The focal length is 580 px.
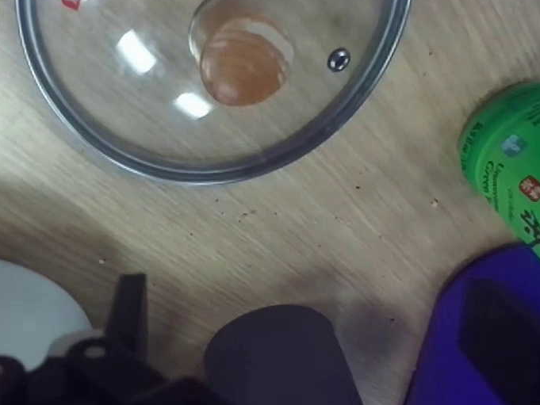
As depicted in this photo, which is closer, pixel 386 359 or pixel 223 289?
pixel 223 289

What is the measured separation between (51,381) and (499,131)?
27.0 cm

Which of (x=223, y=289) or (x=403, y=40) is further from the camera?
(x=223, y=289)

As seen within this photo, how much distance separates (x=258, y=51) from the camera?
0.227 metres

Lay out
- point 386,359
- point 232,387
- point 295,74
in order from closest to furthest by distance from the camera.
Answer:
point 295,74, point 232,387, point 386,359

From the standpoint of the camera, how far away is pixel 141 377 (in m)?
0.102

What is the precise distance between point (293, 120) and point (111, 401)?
0.728ft

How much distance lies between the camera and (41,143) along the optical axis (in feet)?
0.889

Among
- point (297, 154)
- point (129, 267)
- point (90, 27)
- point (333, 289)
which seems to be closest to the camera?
point (90, 27)

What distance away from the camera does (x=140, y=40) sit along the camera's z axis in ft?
0.836

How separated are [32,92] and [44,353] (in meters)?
0.122

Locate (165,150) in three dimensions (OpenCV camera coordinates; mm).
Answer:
(-53, -26, 292)

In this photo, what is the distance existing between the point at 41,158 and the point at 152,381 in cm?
20.6

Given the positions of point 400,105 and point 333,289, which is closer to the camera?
point 400,105

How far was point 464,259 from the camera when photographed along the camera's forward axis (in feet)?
1.326

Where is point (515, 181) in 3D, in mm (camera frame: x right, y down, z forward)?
(118, -10, 302)

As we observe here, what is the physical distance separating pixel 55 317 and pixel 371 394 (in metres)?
0.287

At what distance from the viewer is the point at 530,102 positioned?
31.4 centimetres

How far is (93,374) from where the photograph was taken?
103mm

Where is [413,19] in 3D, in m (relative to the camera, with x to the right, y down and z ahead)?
(0.066, -0.086, 0.287)

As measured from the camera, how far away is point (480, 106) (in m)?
0.330

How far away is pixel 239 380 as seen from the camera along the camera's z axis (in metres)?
0.355

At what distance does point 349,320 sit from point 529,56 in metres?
0.198
